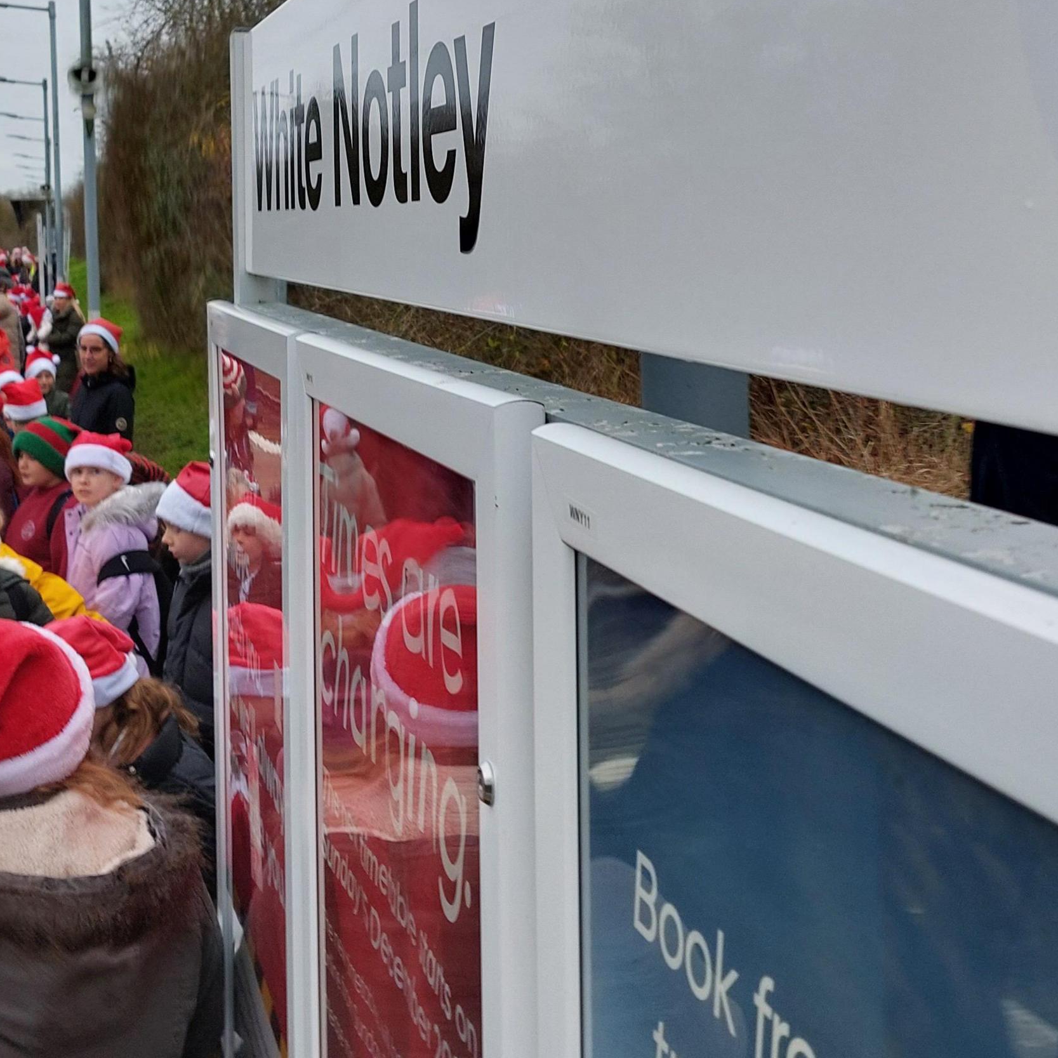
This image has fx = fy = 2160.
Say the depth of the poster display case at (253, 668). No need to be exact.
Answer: Roughly 2.9 m.
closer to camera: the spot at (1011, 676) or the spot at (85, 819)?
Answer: The spot at (1011, 676).
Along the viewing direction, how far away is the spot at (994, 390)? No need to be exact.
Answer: Roughly 1.2 m.
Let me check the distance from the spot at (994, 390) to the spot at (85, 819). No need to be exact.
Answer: Roughly 1.6 m.
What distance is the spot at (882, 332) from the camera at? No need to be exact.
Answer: Roughly 1.3 m.
